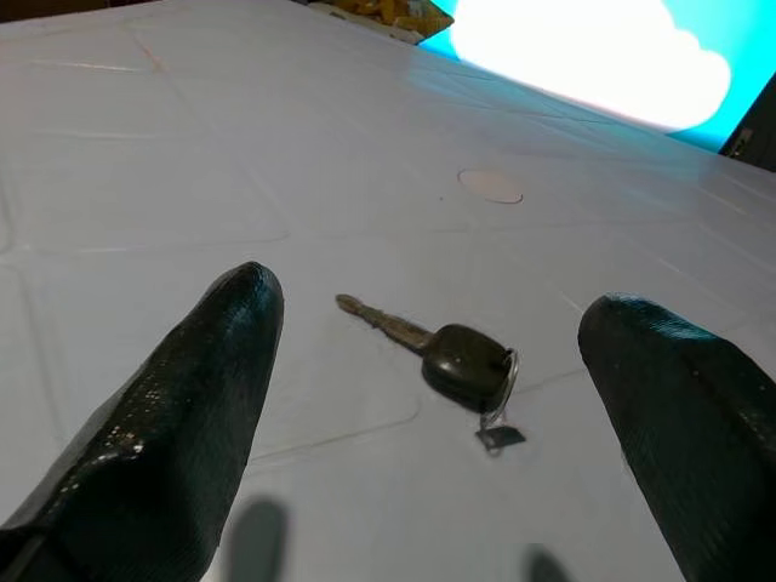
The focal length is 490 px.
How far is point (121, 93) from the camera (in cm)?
29.2
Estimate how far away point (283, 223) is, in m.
0.234
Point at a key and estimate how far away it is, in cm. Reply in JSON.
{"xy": [467, 366], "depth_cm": 18.2}
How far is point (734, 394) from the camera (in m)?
0.066
